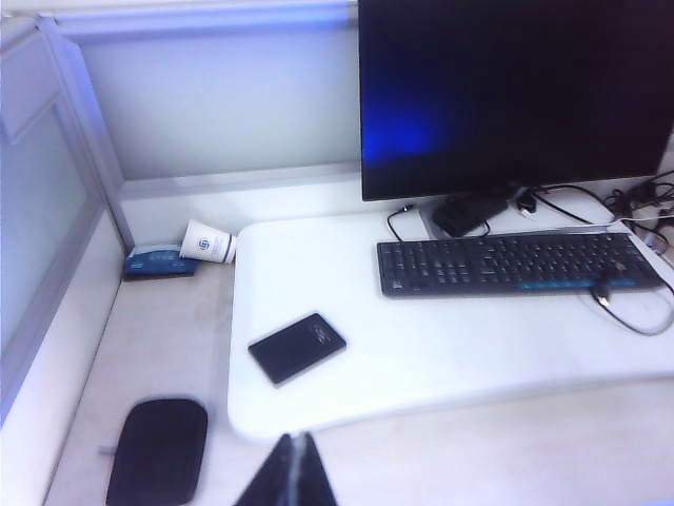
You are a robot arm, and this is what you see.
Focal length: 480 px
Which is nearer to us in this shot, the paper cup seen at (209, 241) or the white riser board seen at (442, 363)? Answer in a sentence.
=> The white riser board is the nearer one.
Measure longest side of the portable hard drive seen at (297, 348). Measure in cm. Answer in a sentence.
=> I make the portable hard drive seen at (297, 348) about 11.8 centimetres.
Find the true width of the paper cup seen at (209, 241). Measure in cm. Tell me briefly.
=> Just about 6.3 centimetres.
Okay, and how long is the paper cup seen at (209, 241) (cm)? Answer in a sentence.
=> I'd put the paper cup seen at (209, 241) at 9.2 centimetres.
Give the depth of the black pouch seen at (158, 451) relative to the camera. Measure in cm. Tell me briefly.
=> 60.1 centimetres.
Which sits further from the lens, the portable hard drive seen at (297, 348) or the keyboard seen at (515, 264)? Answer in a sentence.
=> The keyboard is farther.
